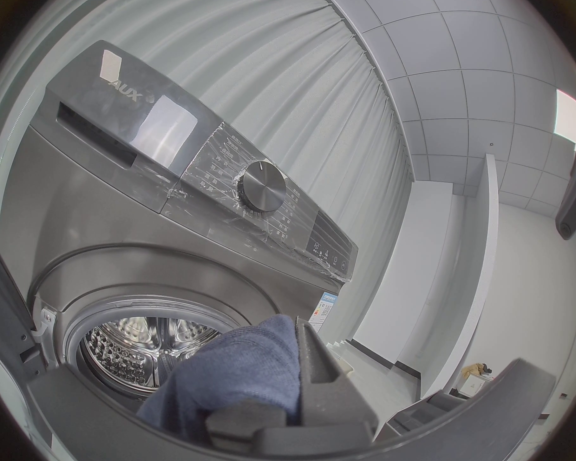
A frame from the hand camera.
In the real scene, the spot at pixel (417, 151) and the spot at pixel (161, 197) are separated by 9.7 ft, point to point.
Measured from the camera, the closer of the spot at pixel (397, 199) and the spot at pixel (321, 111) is the spot at pixel (321, 111).
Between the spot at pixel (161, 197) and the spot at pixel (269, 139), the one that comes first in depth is the spot at pixel (161, 197).
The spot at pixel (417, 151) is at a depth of 6.3 ft.
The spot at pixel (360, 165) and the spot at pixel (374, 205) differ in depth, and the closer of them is the spot at pixel (360, 165).
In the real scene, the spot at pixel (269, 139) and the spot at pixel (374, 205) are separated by 4.1 ft, point to point.
